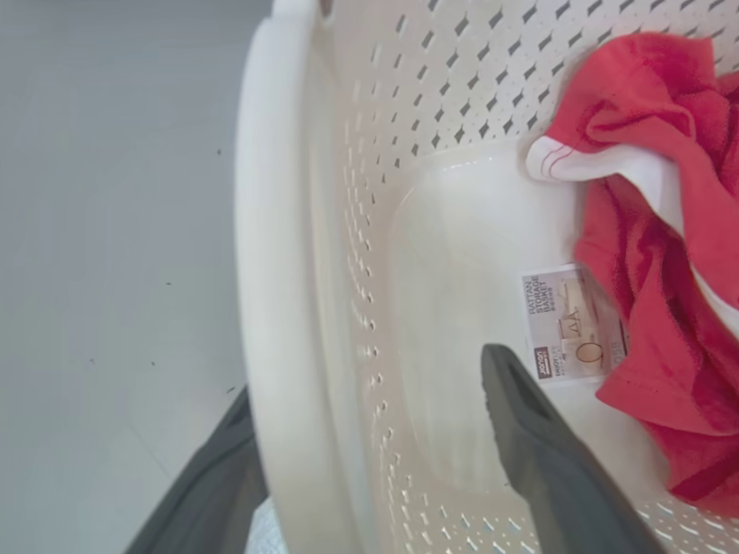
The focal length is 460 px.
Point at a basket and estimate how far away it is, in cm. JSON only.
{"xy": [397, 218], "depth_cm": 23.0}
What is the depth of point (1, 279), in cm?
22.4
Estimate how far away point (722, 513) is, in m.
0.192
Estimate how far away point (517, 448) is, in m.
0.082
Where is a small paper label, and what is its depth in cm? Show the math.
Position in the image: (573, 324)
Edge pixels: (568, 265), (582, 380)
Apparent size = sqrt((582 - 568)^2 + (380 - 265)^2) = 116 px
Physical size: about 5.8 cm
Depth = focal length * physical size / apparent size = 460 * 5.8 / 116 = 23.0 cm
